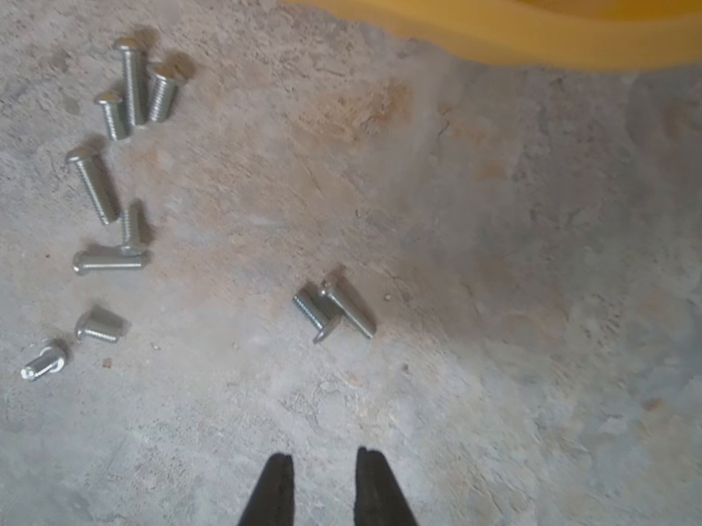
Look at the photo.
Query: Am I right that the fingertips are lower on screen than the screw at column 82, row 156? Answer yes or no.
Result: yes
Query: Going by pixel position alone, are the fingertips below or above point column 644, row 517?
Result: above
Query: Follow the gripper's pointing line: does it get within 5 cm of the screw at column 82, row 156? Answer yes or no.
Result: no
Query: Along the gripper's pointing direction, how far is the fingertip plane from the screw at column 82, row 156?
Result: approx. 69 mm
